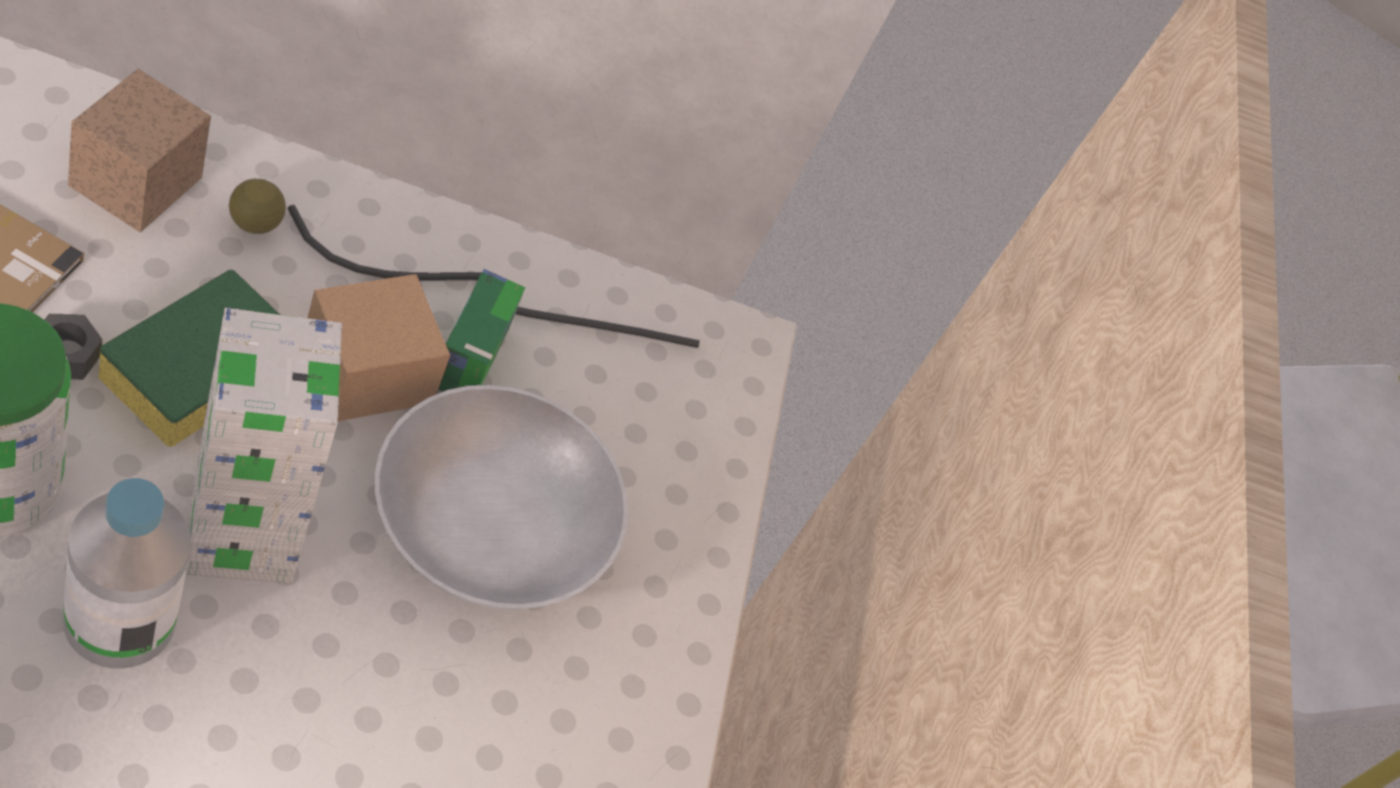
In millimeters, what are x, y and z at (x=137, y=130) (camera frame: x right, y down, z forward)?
(-383, -179, 1205)

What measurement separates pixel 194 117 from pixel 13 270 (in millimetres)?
160

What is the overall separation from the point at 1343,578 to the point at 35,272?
1.408 m

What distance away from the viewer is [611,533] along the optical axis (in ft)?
3.887

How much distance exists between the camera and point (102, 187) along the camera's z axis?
1.227m

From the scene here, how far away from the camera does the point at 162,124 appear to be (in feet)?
3.986

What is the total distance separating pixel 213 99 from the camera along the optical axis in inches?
69.02

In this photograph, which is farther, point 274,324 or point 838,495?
point 838,495

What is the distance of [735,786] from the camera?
5.051ft

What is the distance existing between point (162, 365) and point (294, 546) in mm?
160

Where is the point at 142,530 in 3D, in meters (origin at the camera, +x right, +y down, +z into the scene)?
(-0.305, 0.075, 0.969)

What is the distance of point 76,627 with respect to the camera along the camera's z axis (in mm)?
1036

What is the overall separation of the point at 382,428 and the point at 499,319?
0.110m

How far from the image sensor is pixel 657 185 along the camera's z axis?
5.699 ft

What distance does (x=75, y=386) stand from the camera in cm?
115.9

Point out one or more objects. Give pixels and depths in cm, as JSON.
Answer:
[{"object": "box", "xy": [263, 444], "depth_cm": 99.4}, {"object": "sponge", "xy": [175, 357], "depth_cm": 115.3}]

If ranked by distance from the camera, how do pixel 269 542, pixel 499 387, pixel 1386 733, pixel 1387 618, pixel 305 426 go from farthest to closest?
pixel 1386 733 → pixel 1387 618 → pixel 499 387 → pixel 269 542 → pixel 305 426

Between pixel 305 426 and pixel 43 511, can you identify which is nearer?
pixel 305 426
